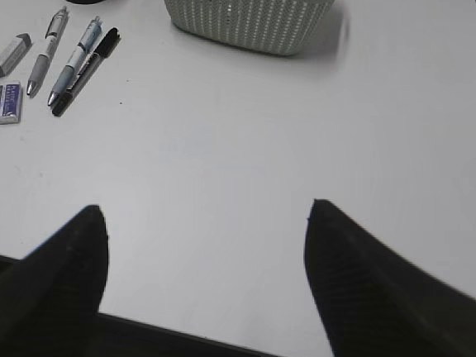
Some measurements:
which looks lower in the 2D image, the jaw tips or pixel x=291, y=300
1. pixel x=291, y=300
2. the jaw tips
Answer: 1
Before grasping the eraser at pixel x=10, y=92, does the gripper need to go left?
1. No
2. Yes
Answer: 2
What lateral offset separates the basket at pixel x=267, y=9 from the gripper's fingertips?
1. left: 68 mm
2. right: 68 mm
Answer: 2
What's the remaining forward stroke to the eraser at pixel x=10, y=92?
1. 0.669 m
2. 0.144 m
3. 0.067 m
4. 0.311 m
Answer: 4
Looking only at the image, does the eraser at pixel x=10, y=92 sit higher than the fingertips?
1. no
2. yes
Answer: 2
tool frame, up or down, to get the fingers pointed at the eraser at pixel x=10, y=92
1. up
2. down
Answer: 2
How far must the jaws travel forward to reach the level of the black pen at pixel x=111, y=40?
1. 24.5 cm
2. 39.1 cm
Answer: 2
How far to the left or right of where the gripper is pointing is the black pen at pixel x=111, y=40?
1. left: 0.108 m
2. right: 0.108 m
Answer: 1
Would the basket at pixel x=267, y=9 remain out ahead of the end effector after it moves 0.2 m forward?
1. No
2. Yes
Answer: 2
